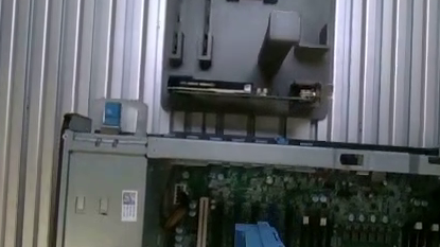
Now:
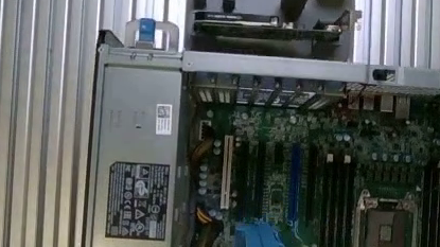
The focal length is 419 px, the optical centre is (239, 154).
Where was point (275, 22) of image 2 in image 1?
[248, 89]
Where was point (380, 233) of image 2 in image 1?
out of view
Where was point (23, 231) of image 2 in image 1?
out of view
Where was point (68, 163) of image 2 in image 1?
[44, 222]
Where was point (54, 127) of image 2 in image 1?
[30, 186]
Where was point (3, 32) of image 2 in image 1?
out of view
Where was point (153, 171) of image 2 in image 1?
out of view
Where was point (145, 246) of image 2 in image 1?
out of view
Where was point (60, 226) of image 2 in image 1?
out of view
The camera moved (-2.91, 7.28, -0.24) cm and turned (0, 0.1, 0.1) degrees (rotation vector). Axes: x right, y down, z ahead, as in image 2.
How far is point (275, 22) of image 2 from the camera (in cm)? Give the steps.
Match in image 1: (248, 89)
Lens distortion: small
Corrected for the turn = (248, 89) rotated by (0, -0.1, -0.1) degrees = (247, 89)
Shift in y = 89 − 22 = 67 px
Pixels from centre = 89 − 154 = -65 px
Depth = (focal length × move down − pixels from centre × move ahead) ÷ shift = (419 × 7.28 − (-65) × (-0.24)) ÷ 67 = (3050.32 − 15.6) ÷ 67 = 3034.72 ÷ 67 = 45.3 cm
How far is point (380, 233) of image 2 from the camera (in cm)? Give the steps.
Match in image 1: out of view, so can't triangulate
Depth ≈ 50.4 cm
